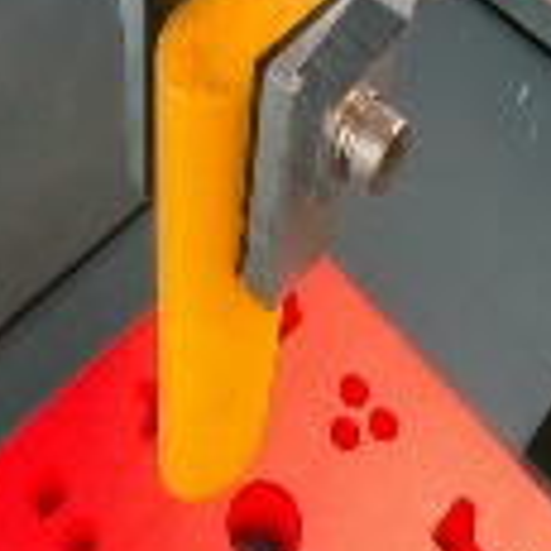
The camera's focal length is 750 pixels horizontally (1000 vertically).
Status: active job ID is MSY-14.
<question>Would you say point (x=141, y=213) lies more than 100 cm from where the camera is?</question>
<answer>No</answer>
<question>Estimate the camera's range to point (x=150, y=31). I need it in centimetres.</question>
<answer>Around 13.1 cm</answer>
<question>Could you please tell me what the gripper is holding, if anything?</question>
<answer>A yellow-orange rounded peg</answer>
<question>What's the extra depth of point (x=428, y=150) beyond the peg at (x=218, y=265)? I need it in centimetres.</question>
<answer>Around 41.0 cm</answer>
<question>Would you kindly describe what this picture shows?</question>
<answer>Metal gripper jaws hold a yellow-orange rounded peg above a red board with several holes, which rests on a grey surface.</answer>
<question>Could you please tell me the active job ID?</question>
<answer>The active job ID is MSY-14.</answer>
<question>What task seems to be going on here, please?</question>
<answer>Placing a peg into a holed board</answer>
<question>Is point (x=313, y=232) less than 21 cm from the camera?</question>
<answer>Yes</answer>
